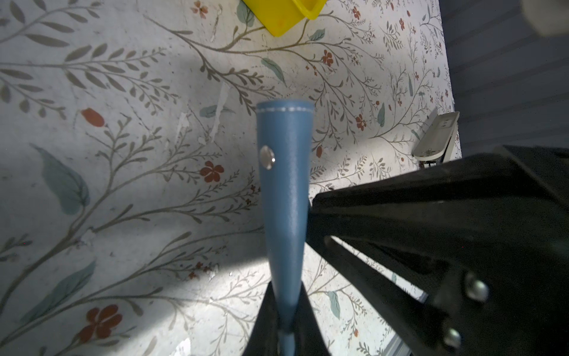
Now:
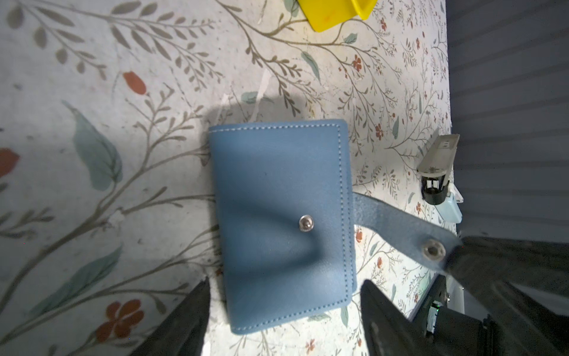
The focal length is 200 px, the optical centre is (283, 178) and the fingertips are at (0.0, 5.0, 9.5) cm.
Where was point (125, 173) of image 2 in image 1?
[92, 197]
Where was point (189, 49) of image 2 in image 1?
[142, 79]
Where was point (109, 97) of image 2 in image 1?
[70, 133]
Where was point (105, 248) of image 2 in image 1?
[80, 263]
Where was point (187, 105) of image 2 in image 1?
[145, 129]
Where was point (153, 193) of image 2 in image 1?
[120, 211]
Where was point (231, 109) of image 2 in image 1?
[190, 126]
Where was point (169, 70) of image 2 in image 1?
[125, 101]
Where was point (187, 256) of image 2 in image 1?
[159, 264]
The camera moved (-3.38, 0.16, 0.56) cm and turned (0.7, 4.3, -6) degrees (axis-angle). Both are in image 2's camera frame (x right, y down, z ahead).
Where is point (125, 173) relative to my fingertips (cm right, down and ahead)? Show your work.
In image 1: (92, 197)
Lens distortion: small
Corrected for the turn = (92, 197) rotated by (-0.7, -4.3, 6) degrees = (60, 179)
Disparity in x = 60 - 125 = -65 px
Pixels from centre = 60 - 283 = -223 px
Depth = (focal length * move right - pixels from centre * move ahead) / disparity = (200 * (-3.38) - (-223) * 0.56) / (-65) = (-676 - (-124.88)) / (-65) = -551.12 / (-65) = 8.5 cm
Right of the camera = (x - centre x) * depth / focal length = (125 - 283) * 8.5 / 200 = -6.7 cm
Down from the camera = (y - centre y) * depth / focal length = (173 - 178) * 8.5 / 200 = -0.2 cm
Offset = (right, down, depth) - fingertips = (-6.7, -0.2, 8.5) - (0.0, 5.0, 9.5) = (-6.7, -5.2, -1.0) cm
Between the fingers? no
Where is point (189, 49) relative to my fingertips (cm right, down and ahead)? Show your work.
In image 1: (142, 79)
Lens distortion: small
Corrected for the turn = (142, 79) rotated by (-0.7, -4.3, 6) degrees = (131, 61)
Disparity in x = 131 - 189 = -58 px
Pixels from centre = 131 - 283 = -152 px
Depth = (focal length * move right - pixels from centre * move ahead) / disparity = (200 * (-3.38) - (-152) * 0.56) / (-58) = (-676 - (-85.12)) / (-58) = -590.88 / (-58) = 10.2 cm
Right of the camera ~ -4.8 cm
Down from the camera ~ -6.1 cm
Offset = (right, down, depth) - fingertips = (-4.8, -6.1, 10.2) - (0.0, 5.0, 9.5) = (-4.8, -11.1, 0.7) cm
Between the fingers? no
